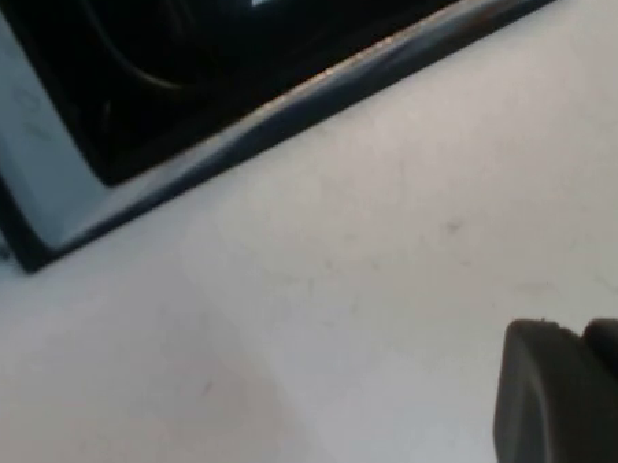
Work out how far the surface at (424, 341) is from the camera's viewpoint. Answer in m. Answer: The surface at (424, 341) lies at roughly 0.157 m from the camera.
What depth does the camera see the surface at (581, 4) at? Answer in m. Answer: The image puts the surface at (581, 4) at a depth of 0.204 m.
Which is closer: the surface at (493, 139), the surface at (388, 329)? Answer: Looking at the surface at (493, 139) and the surface at (388, 329), what sits nearer the lens is the surface at (388, 329).
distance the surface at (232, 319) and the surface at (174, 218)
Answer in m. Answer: Measured point to point, the surface at (232, 319) and the surface at (174, 218) are 0.020 m apart.
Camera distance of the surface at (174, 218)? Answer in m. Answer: In this image, the depth of the surface at (174, 218) is roughly 0.138 m.
